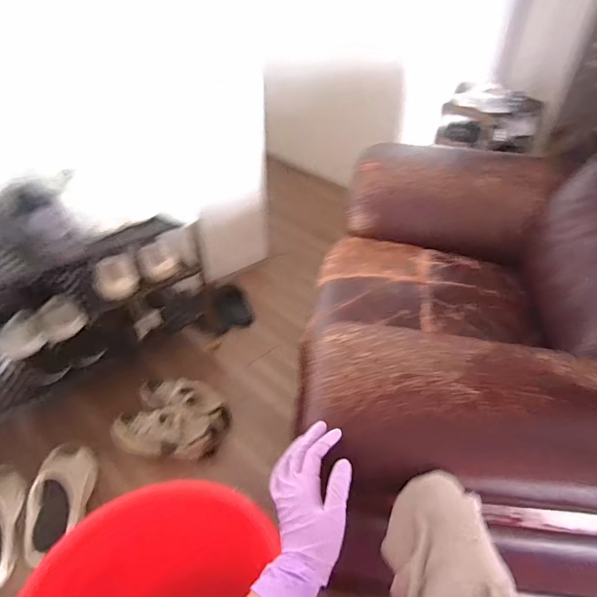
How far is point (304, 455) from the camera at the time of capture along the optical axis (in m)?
0.45

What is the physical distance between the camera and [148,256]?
1.20 metres

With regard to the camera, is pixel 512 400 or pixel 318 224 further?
pixel 318 224

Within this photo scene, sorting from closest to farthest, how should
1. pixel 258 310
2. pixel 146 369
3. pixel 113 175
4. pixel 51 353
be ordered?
pixel 51 353
pixel 146 369
pixel 113 175
pixel 258 310

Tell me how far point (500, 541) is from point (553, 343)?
47.6 cm

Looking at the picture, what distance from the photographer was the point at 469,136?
238.5 centimetres

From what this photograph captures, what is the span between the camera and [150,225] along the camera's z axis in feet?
3.87

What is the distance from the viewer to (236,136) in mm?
1624

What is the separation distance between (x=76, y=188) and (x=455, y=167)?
1.11m

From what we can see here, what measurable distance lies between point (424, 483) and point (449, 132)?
2410 millimetres

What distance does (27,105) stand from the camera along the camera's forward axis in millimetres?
1335

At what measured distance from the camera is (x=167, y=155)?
5.135 ft

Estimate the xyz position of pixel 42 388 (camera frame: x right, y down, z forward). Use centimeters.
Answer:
(-65.3, 24.2, 114.2)

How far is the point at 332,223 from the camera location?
2.29 meters

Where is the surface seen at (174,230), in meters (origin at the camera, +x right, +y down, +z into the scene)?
(-0.323, -0.173, 1.200)

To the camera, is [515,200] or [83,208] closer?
[515,200]

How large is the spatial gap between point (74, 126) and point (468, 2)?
194.7 cm

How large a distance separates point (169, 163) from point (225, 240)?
32.5cm

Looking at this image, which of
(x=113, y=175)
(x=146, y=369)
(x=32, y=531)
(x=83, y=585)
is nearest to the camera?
(x=83, y=585)

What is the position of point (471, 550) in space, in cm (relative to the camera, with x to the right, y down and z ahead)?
(15.8, 23.0, 34.2)

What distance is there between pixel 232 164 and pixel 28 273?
0.85 metres

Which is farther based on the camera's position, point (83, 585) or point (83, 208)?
point (83, 208)

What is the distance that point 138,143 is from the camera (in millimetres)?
1503
